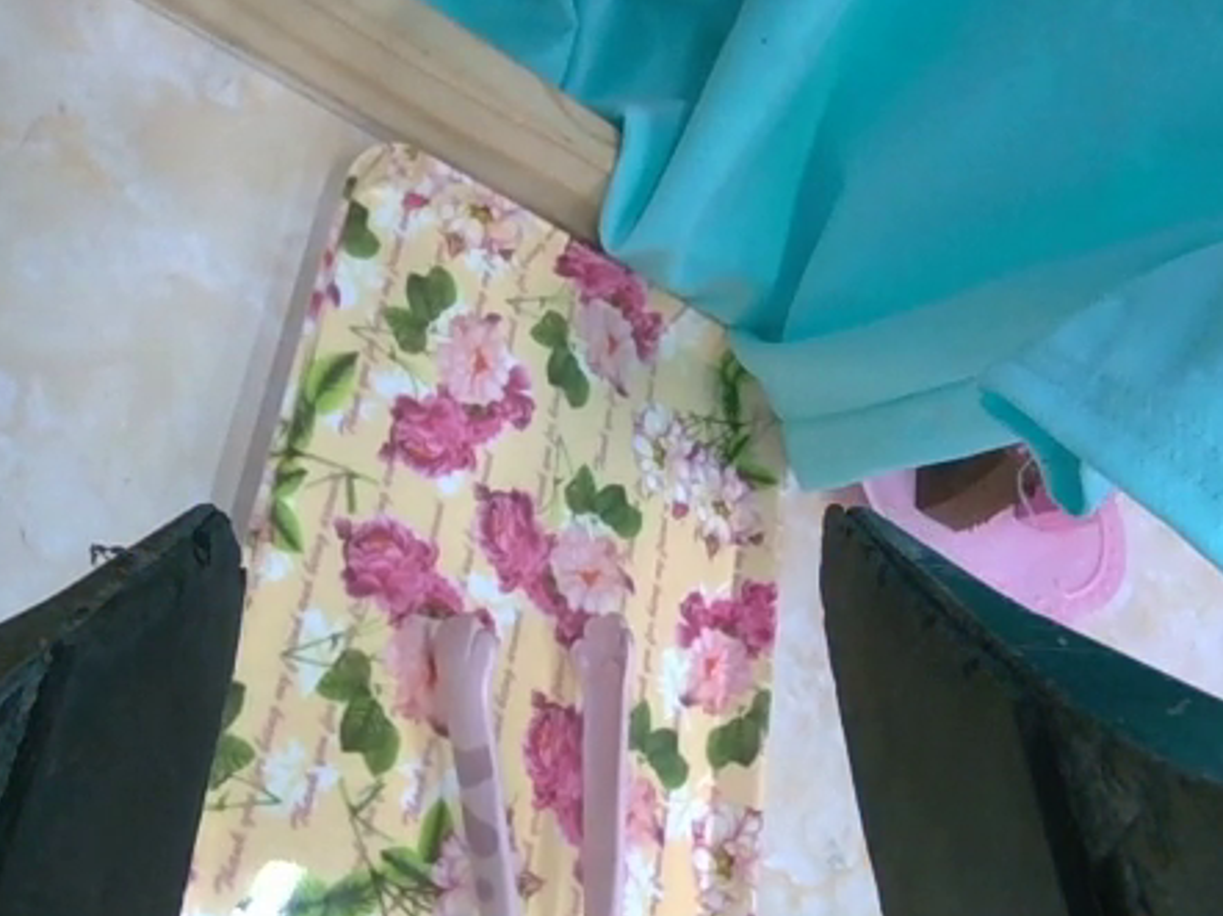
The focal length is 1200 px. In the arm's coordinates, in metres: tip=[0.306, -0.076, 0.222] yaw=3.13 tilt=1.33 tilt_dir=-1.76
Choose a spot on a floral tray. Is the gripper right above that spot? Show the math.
Floral tray: pixel (529, 463)
Going straight down, the gripper lands at: (41, 711)
Error right in the picture ≈ 0.150 m
Error up in the picture ≈ 0.097 m
Picture right, in the arm's axes = (cos(yaw), sin(yaw)) = (cos(3.13), sin(3.13)) = (-1.000, 0.012)
Picture up, in the arm's axes = (-sin(yaw), cos(yaw)) = (-0.012, -1.000)
Move = error right · picture right + error up · picture up = 0.150 · (-1.000, 0.012) + 0.097 · (-0.012, -1.000) = (-0.151, -0.095) m
Target = tip + move = (0.306, -0.076) + (-0.151, -0.095) = (0.155, -0.171) m
Length of the move = √((-0.151)² + (-0.095)²) = 0.178 m
Lined up (within 0.02 m)? 0.178 ≥ 0.02, so no
